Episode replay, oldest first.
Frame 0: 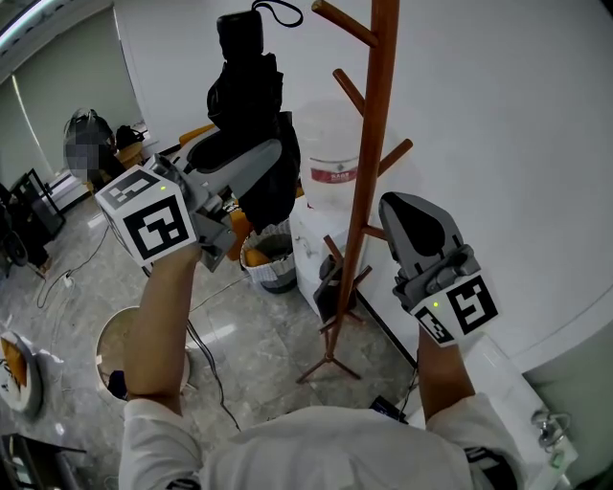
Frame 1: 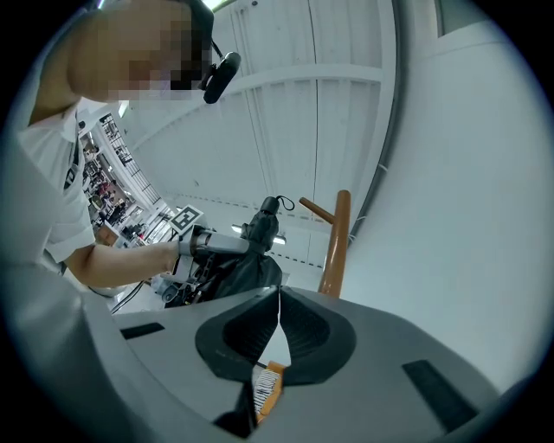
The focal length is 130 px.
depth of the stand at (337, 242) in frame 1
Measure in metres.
About 0.20 m
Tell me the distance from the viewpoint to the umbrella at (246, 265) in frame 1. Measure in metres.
About 0.22 m
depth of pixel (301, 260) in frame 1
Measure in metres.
About 3.70 m
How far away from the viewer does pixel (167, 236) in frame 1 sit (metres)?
About 5.62 m
